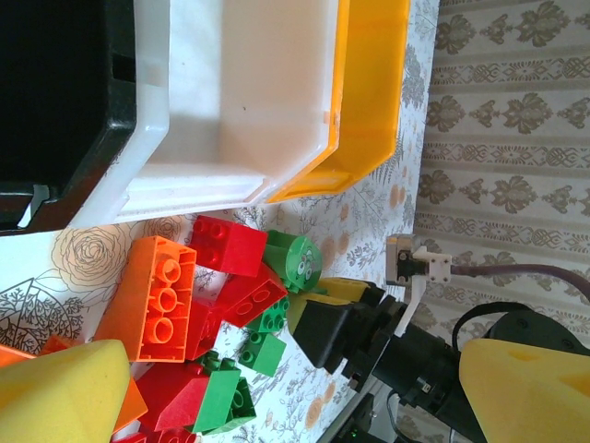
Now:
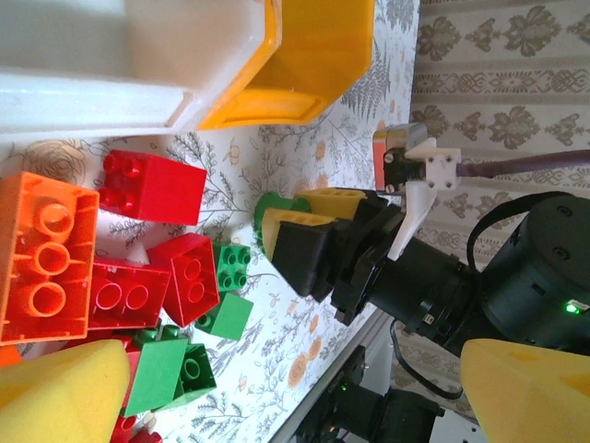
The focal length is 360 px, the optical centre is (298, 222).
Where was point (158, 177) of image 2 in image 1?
[236, 239]
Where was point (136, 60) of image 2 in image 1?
[223, 150]
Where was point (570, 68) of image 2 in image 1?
[561, 146]
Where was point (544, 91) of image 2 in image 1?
[539, 164]
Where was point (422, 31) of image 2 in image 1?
[431, 106]
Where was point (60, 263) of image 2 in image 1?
[171, 303]
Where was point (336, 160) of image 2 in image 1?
[357, 219]
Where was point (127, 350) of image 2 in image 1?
[200, 375]
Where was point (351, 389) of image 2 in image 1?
[360, 436]
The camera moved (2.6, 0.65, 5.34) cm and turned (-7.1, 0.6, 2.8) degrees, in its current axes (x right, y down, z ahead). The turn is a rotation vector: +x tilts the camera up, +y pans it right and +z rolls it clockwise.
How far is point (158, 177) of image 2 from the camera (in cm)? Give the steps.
Match in image 1: (236, 239)
Lens distortion: small
Without the rotation = (236, 239) rotated by (7.1, -0.6, -2.8) degrees = (232, 197)
Disparity in x = 232 - 158 = 74 px
Pixels from centre = 232 - 298 = -66 px
Depth = (focal length * move right - pixels from centre * move ahead) / disparity = (360 * 2.6 - (-66) * 5.34) / 74 = (936 - (-352.44)) / 74 = 1288.44 / 74 = 17.4 cm
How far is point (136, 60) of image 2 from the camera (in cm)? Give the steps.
Match in image 1: (223, 150)
Lens distortion: small
Without the rotation = (223, 150) rotated by (7.1, -0.6, -2.8) degrees = (212, 106)
Disparity in x = 212 - 136 = 76 px
Pixels from centre = 212 - 298 = -86 px
Depth = (focal length * move right - pixels from centre * move ahead) / disparity = (360 * 2.6 - (-86) * 5.34) / 76 = (936 - (-459.24)) / 76 = 1395.24 / 76 = 18.4 cm
